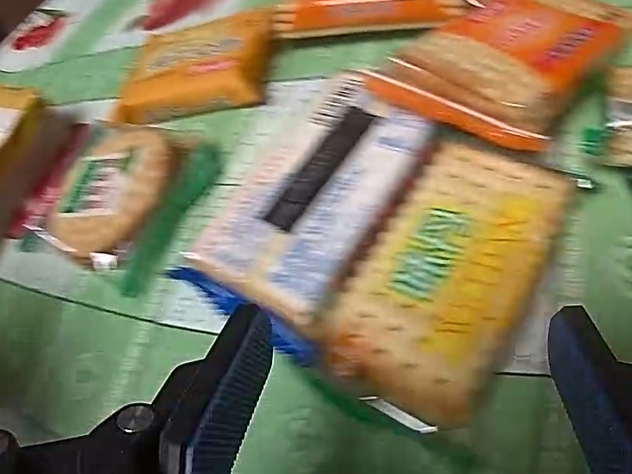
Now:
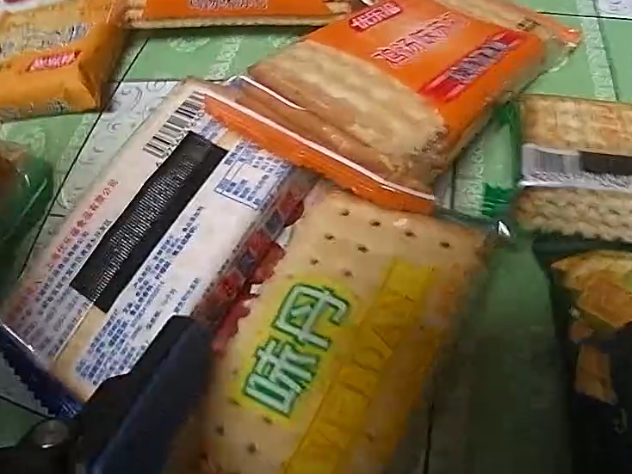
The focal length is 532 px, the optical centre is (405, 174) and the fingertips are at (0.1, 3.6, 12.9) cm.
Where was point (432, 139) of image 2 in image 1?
[542, 97]
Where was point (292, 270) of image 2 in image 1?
[424, 199]
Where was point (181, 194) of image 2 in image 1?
[347, 149]
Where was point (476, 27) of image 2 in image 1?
[568, 18]
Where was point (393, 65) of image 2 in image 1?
[506, 47]
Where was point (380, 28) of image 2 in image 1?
[493, 21]
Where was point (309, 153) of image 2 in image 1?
[450, 111]
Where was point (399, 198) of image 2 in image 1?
[518, 139]
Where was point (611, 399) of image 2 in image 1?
out of view
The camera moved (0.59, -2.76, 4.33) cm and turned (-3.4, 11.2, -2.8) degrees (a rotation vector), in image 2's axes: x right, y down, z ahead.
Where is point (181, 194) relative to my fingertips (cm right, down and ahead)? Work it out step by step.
In image 1: (347, 149)
Lens distortion: large, but it mostly cancels out here
Without the rotation = (347, 149) rotated by (3.4, -11.2, 2.8) degrees = (240, 110)
Parallax in y = 110 - 194 = -84 px
Pixels from centre = 110 - 174 = -64 px
Depth = (focal length · move down - pixels from centre · move ahead) / parallax = (532 · (-2.76) - (-64) · 4.33) / (-84) = (-1468.32 - (-277.12)) / (-84) = -1191.2 / (-84) = 14.2 cm
Right of the camera ≈ -6.4 cm
Down from the camera ≈ 0.6 cm
Offset = (right, down, depth) - fingertips = (-6.4, 0.6, 14.2) - (0.1, 3.6, 12.9) = (-6.5, -3.0, 1.3) cm
If I closed now, would that point be between the fingertips? no
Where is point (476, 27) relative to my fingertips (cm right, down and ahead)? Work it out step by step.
In image 1: (568, 18)
Lens distortion: too large to triangulate
Estimated depth ≈ 17.5 cm
Right of the camera ≈ 2.4 cm
Down from the camera ≈ -5.0 cm
Offset = (right, down, depth) - fingertips = (2.4, -5.0, 17.5) - (0.1, 3.6, 12.9) = (2.3, -8.6, 4.6) cm
If I closed now, would that point be between the fingertips? no
